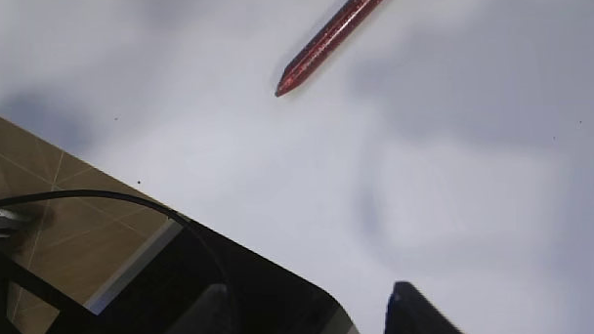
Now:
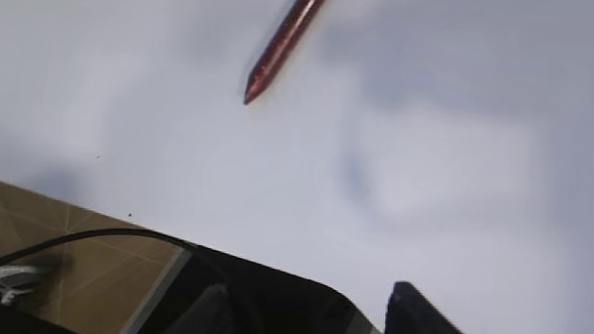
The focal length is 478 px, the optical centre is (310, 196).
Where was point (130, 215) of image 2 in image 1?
[139, 182]
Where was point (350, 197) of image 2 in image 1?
[360, 206]
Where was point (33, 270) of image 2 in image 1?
[13, 216]
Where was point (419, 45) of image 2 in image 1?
[457, 72]
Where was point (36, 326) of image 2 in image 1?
[16, 275]
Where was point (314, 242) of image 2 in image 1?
[316, 244]
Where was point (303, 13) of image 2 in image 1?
[350, 18]
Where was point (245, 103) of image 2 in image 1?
[276, 94]
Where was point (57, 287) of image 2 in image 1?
[34, 238]
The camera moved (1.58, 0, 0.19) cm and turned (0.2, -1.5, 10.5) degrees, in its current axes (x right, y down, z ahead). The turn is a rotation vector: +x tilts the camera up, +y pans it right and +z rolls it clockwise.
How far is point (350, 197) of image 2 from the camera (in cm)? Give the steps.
Match in image 1: (360, 206)
Lens distortion: small
Corrected for the turn = (360, 206) rotated by (-0.2, 1.5, -10.5) degrees = (374, 197)
Disparity in x = 374 - 350 = 24 px
Pixels from centre = 374 - 310 = 64 px
Depth = (focal length · move right - pixels from centre · move ahead) / disparity = (478 · 1.58 - 64 · 0.19) / 24 = (755.24 - 12.16) / 24 = 743.08 / 24 = 31.0 cm
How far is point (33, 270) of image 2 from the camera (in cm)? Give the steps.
Match in image 1: (13, 216)
Lens distortion: small
Corrected for the turn = (13, 216) rotated by (-0.2, 1.5, -10.5) degrees = (38, 269)
Disparity in x = 38 - 33 = 5 px, too small to triangulate
Estimated depth ≈ 131.0 cm
